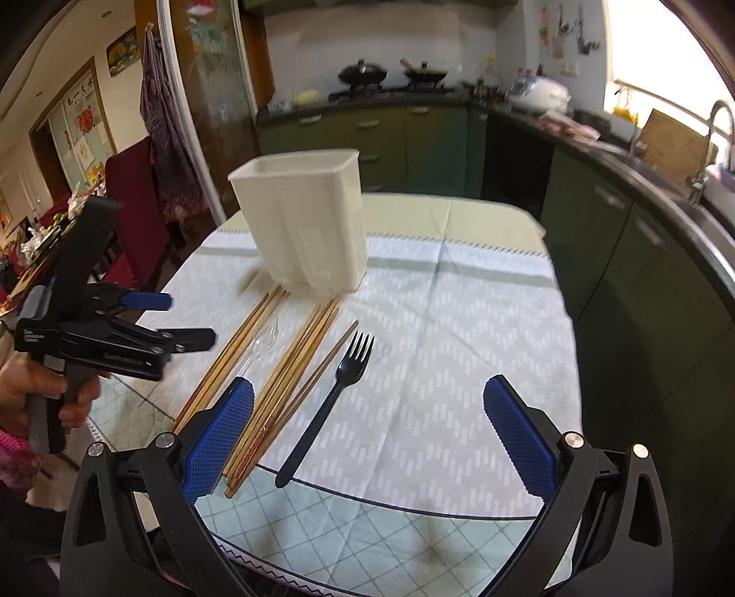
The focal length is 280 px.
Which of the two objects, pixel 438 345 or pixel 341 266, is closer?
pixel 438 345

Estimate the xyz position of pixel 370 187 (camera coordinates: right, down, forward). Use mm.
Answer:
(36, -769, 1766)

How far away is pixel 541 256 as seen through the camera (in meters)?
0.360

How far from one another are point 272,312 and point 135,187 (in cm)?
108.8

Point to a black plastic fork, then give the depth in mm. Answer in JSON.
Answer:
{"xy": [333, 395], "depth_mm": 255}

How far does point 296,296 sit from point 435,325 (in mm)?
174

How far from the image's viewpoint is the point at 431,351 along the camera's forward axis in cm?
27.7

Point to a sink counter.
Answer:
(643, 193)

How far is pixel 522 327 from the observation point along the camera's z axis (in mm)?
281

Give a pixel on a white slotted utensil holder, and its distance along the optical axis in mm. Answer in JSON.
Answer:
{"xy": [306, 230], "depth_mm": 292}

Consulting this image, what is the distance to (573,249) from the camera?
2.430 ft

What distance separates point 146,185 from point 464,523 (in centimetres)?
148.7

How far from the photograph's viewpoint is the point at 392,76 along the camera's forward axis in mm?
1590

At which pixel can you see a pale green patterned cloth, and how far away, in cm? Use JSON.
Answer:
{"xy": [460, 322], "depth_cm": 29.7}

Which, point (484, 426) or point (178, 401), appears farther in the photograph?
point (178, 401)

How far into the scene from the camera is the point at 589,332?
0.691 meters

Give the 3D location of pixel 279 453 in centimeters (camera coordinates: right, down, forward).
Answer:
(-7.6, 13.4, 21.8)

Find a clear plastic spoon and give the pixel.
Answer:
(264,342)

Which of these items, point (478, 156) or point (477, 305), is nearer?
point (477, 305)

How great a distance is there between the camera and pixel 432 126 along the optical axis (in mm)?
1435

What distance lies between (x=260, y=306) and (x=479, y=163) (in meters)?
1.563

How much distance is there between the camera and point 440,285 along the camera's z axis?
33.9 centimetres
